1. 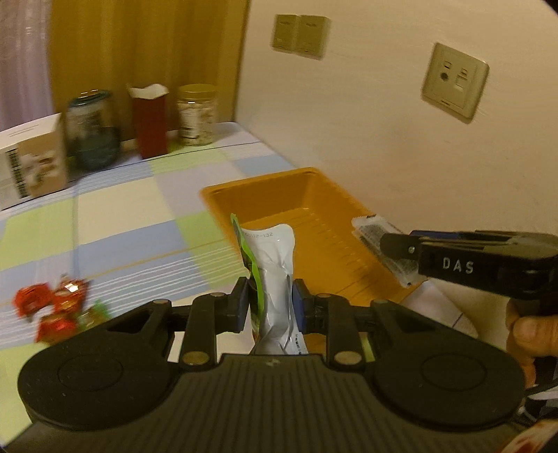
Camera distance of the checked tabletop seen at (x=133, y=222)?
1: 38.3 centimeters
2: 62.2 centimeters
1: 38.3 centimeters
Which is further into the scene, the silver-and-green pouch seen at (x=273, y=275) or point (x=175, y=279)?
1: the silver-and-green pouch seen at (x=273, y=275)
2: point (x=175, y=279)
2: point (x=175, y=279)
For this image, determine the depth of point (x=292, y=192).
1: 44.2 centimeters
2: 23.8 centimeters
1: 44.2 centimeters
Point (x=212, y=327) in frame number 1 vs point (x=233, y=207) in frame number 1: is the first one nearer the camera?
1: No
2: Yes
2: Yes
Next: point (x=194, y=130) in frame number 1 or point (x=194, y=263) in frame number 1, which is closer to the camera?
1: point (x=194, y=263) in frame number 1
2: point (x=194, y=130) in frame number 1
1: point (x=194, y=263) in frame number 1
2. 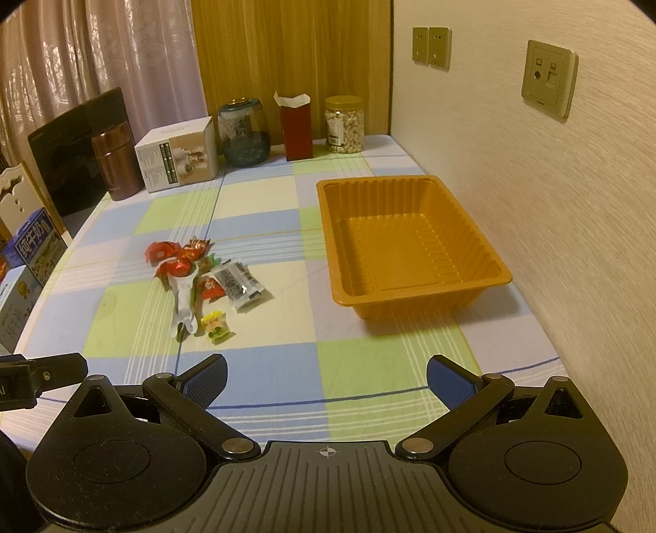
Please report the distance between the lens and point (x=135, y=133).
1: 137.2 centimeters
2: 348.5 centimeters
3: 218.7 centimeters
1: 137.2 centimeters
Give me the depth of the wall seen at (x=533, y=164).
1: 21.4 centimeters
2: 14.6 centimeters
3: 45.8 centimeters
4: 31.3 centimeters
4: 31.3 centimeters
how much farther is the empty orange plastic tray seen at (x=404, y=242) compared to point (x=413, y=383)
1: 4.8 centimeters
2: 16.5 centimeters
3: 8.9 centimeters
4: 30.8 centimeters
2: 16.5 centimeters
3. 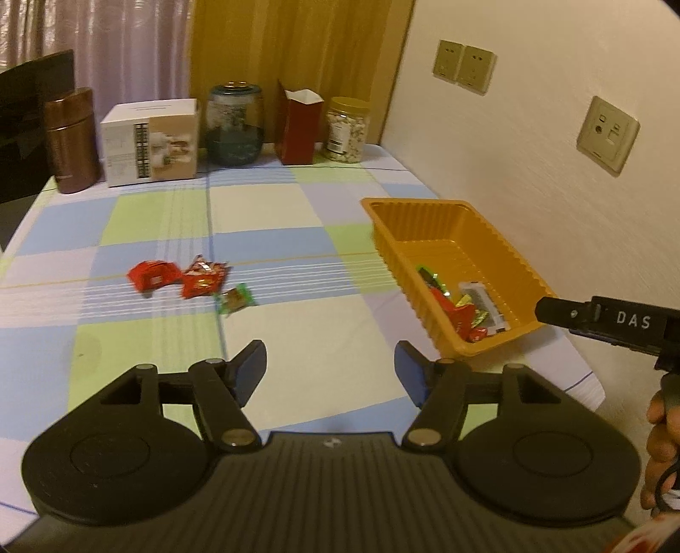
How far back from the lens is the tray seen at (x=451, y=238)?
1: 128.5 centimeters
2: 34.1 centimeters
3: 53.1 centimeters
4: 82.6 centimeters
3: 53.1 centimeters
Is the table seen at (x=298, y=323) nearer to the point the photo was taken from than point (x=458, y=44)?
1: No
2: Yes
2: Yes
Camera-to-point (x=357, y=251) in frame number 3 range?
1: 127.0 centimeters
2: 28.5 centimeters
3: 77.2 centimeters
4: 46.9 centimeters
4: 46.9 centimeters
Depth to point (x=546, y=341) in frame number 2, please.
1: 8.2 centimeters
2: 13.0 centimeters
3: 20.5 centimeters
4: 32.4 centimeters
4: 32.4 centimeters
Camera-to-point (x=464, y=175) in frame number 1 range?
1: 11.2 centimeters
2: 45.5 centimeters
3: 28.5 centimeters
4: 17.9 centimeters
3: 28.5 centimeters
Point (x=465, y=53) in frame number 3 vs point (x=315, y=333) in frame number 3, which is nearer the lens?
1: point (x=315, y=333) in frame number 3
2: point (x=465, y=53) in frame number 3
1: point (x=315, y=333) in frame number 3
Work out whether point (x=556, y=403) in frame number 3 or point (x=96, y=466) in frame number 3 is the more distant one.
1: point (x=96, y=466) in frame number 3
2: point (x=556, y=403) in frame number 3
2: point (x=556, y=403) in frame number 3
